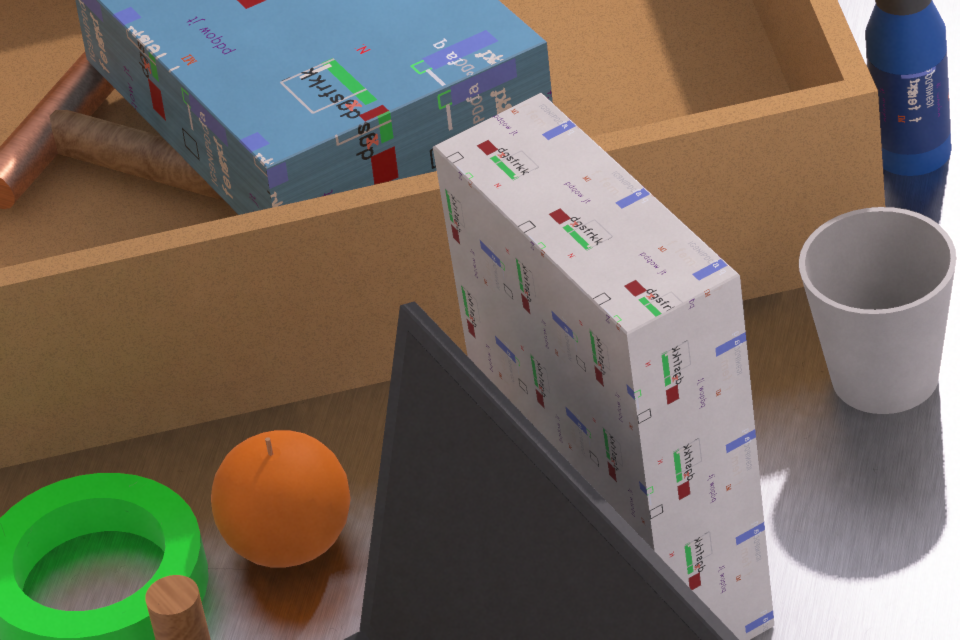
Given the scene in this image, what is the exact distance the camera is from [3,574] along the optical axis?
1.923 meters

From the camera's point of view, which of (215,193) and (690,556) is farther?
(215,193)

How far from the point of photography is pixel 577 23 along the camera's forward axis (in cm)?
221.4

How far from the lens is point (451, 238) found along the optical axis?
183.7cm

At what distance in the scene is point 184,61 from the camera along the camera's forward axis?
208.1cm

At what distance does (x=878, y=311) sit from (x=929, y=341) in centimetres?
4.3

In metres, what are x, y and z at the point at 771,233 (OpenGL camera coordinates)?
(0.149, 0.044, -2.010)

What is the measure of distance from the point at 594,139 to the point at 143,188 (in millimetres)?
311

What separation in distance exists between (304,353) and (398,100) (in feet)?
0.472

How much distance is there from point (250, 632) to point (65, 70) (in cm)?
45.9

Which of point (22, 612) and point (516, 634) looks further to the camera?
point (22, 612)

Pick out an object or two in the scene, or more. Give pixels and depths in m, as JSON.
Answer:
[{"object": "cup", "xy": [880, 304], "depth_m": 1.988}]

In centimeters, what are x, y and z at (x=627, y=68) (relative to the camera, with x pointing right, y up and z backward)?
(8.2, 13.9, -218.0)

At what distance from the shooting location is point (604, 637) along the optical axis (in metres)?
1.686

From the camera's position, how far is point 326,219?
1.945 metres

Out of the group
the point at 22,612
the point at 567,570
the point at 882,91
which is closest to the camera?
the point at 567,570

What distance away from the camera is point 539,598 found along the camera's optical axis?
5.667 feet

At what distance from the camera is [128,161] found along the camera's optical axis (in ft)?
7.016
